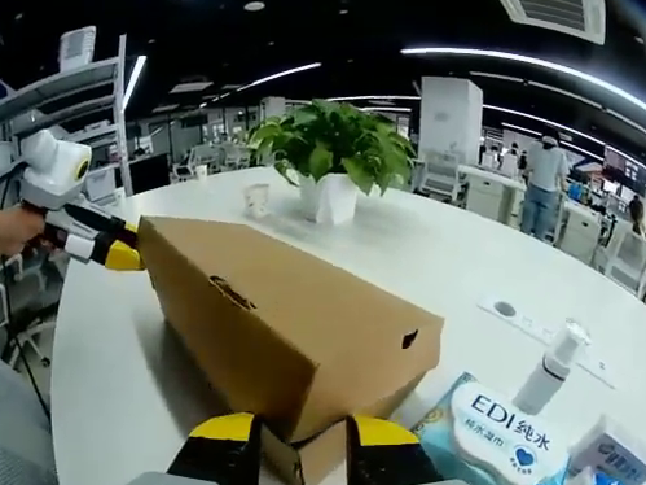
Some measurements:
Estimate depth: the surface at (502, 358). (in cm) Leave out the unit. 26.6
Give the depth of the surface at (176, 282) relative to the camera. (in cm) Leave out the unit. 17.1
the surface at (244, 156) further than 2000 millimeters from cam yes
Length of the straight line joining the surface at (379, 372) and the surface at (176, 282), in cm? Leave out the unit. 14.5
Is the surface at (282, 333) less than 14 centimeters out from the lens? yes
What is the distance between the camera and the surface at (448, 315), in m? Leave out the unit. 0.348
